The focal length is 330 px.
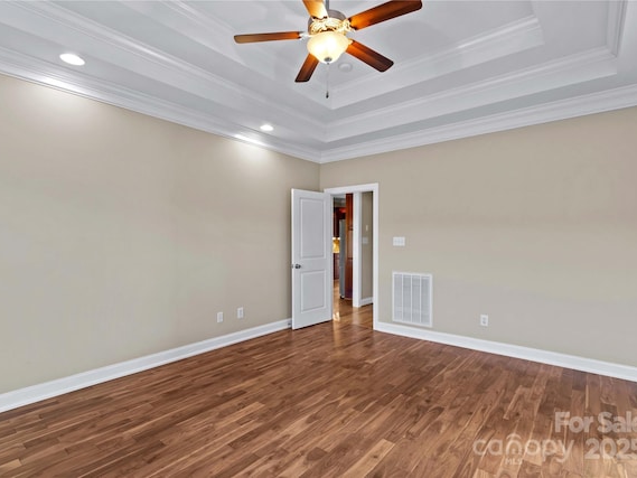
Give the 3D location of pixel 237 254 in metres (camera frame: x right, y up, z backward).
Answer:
(-1.06, -0.21, -4.32)

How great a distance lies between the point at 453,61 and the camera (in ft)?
10.7

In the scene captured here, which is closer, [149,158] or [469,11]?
[469,11]

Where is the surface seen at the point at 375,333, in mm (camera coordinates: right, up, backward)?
(818, -1350, -4763)

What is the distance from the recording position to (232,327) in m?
4.23

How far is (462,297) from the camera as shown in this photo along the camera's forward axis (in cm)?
419

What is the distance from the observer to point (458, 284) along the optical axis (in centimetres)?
422

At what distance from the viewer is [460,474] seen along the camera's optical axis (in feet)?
6.40

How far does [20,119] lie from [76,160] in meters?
0.47

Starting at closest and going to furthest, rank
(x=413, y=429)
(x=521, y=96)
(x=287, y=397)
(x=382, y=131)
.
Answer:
1. (x=413, y=429)
2. (x=287, y=397)
3. (x=521, y=96)
4. (x=382, y=131)

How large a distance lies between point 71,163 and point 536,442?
4258 mm

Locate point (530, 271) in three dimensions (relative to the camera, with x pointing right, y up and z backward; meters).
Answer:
(2.37, -0.36, -3.74)

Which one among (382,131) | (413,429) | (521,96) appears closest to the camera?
(413,429)

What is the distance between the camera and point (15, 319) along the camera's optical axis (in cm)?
262

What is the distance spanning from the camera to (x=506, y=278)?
3.89 metres

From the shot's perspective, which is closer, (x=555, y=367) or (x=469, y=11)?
(x=469, y=11)

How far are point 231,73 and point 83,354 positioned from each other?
301 centimetres

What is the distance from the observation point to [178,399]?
280cm

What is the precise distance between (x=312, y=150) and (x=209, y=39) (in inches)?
104

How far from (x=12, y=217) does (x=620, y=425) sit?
4920mm

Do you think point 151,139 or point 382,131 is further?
point 382,131

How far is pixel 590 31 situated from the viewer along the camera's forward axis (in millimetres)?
2692

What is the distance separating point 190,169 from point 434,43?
2853 mm
